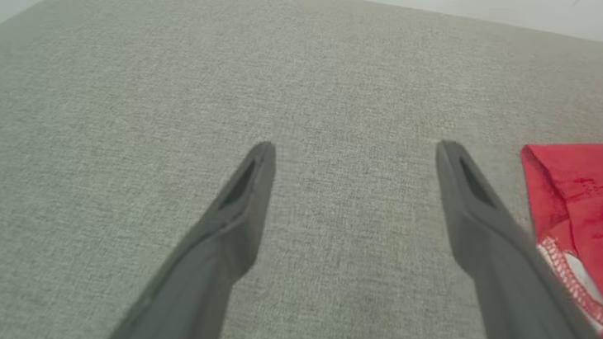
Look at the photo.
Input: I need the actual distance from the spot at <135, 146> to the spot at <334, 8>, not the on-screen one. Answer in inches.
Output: 9.5 in
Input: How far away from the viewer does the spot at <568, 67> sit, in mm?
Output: 316 mm
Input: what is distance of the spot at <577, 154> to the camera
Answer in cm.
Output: 21.0 cm
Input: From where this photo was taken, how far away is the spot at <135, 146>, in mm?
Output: 228 mm
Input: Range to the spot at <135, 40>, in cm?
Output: 31.5 cm
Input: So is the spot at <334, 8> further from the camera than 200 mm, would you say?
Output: yes
